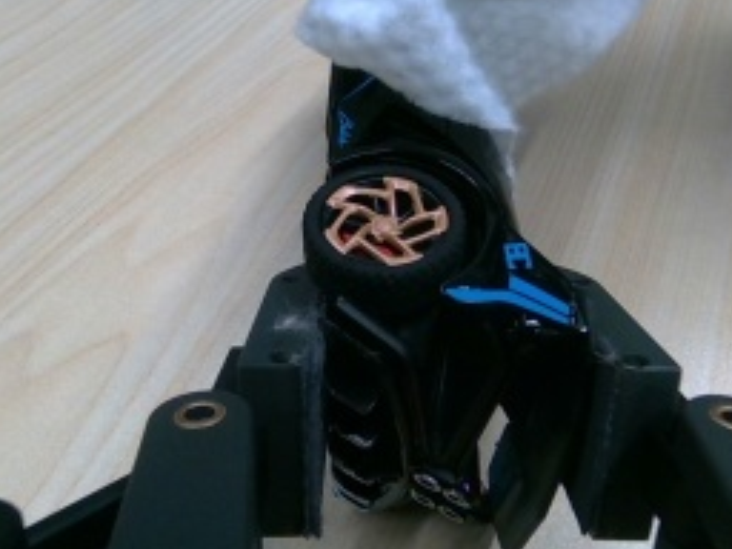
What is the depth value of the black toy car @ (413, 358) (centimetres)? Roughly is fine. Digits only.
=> 7
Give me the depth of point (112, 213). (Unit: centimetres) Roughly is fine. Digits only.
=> 18
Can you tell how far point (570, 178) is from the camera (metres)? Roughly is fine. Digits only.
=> 0.18
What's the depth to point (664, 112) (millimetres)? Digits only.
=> 204
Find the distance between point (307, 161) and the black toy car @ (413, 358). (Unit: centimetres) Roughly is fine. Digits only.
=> 13
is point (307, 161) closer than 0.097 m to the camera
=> No.
